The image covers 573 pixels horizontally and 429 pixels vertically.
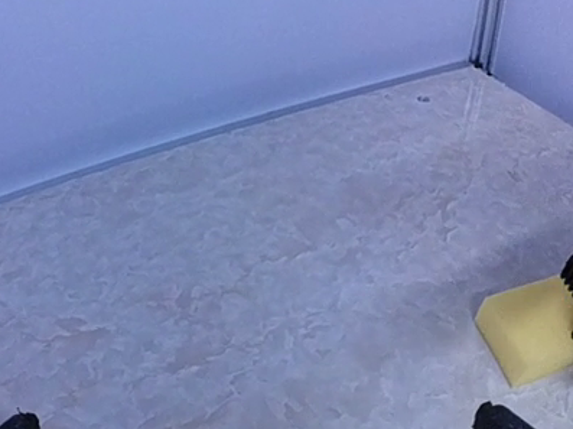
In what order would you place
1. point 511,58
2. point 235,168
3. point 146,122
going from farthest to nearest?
point 511,58, point 146,122, point 235,168

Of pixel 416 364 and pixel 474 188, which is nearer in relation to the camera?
pixel 416 364

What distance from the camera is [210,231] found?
475 millimetres

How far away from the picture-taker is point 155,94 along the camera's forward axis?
0.572 m

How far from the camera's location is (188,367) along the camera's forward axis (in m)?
0.363

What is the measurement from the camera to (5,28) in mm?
436

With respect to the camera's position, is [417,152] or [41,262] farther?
[417,152]

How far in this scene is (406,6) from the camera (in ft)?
2.236

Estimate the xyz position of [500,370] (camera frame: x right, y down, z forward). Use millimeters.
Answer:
(165, 120, 357)

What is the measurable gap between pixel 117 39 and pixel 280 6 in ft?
0.666

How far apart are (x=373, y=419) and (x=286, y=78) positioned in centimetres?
45.7

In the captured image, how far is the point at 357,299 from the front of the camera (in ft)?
1.355

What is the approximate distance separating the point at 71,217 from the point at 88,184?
0.055m

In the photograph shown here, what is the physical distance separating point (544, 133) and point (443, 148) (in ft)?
0.538

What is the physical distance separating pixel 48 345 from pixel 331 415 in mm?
226

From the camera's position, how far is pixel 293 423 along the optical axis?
32.9cm

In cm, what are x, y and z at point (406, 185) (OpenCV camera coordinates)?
(12.6, -3.0, 52.7)

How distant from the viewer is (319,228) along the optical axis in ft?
1.567

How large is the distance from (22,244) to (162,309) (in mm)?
173

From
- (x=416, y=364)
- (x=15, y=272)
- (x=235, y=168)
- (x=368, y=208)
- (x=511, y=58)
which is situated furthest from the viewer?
(x=511, y=58)

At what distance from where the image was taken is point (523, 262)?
44.1 centimetres

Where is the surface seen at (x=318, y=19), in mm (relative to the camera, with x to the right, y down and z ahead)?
(43, -249, 623)

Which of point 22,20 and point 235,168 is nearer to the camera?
point 22,20
